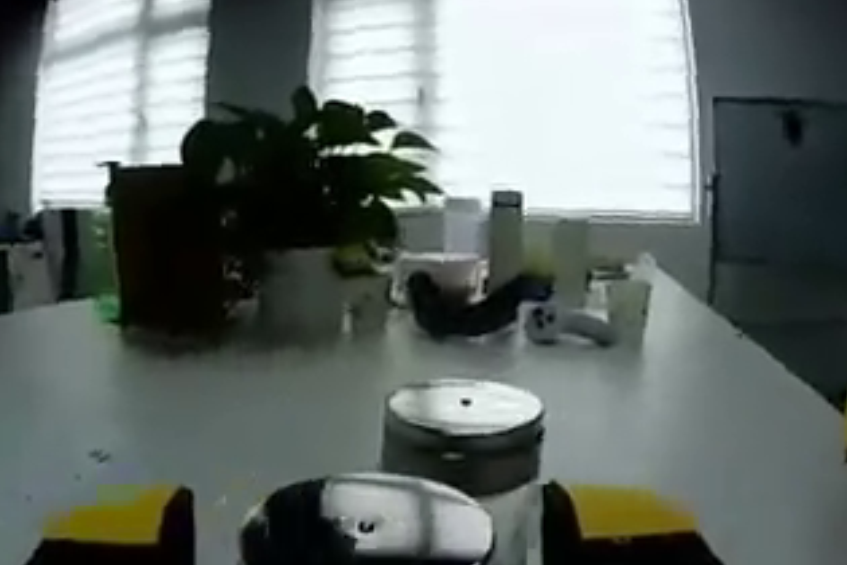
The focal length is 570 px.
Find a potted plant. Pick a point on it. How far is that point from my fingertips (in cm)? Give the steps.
Where the fingertips would meet: at (361, 457), depth ≈ 12.4 cm
Potted plant: at (310, 181), depth ≈ 81.1 cm
Ahead = object depth - fingertip depth = 81.1 - 12.4 = 68.7 cm
Right of the fingertips ≈ -8.7 cm
Down from the fingertips ≈ -13.4 cm
Distance = √(ahead² + right² + down²) = √(68.7² + (-8.7)² + (-13.4)²) = 70.5 cm
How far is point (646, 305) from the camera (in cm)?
72.9
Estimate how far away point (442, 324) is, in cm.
80.6
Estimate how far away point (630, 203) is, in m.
2.17
